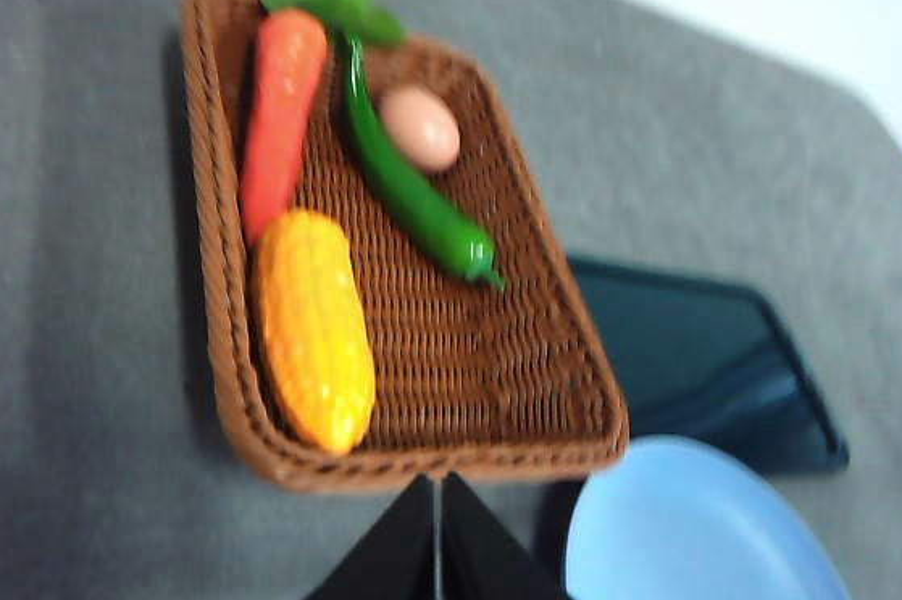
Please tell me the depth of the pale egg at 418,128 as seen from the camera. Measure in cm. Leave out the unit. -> 44.3
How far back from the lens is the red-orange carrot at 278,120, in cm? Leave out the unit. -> 37.4
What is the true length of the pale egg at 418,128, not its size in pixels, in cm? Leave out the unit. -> 5.8
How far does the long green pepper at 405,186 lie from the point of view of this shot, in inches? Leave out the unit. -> 16.6
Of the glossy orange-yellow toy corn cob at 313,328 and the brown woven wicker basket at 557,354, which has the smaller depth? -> glossy orange-yellow toy corn cob
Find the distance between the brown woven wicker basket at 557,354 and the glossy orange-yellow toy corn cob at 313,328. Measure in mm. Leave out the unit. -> 151
